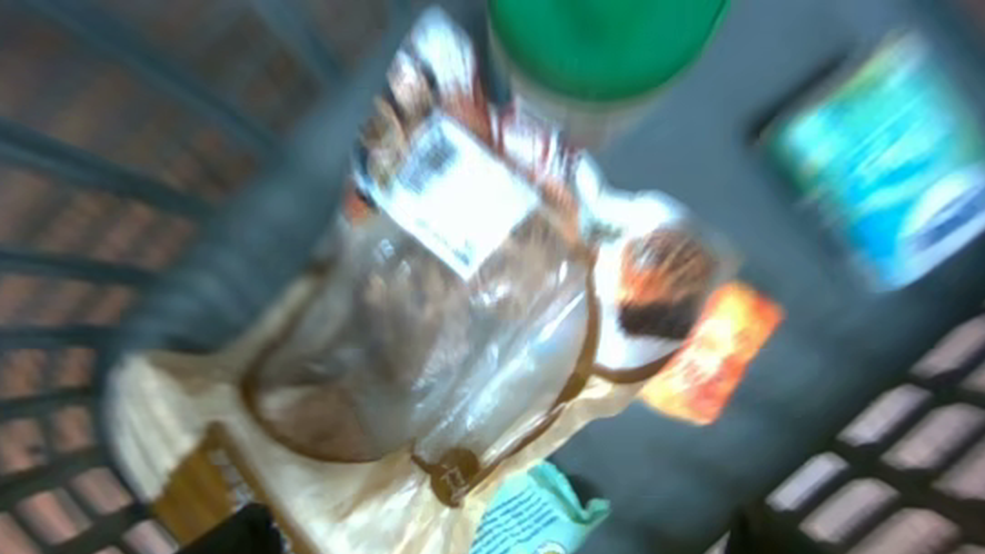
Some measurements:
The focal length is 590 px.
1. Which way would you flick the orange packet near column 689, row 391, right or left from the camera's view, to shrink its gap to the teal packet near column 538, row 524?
left
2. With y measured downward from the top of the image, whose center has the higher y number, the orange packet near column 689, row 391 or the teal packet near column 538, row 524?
the teal packet
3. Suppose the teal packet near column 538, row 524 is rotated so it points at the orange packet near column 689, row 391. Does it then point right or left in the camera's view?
right
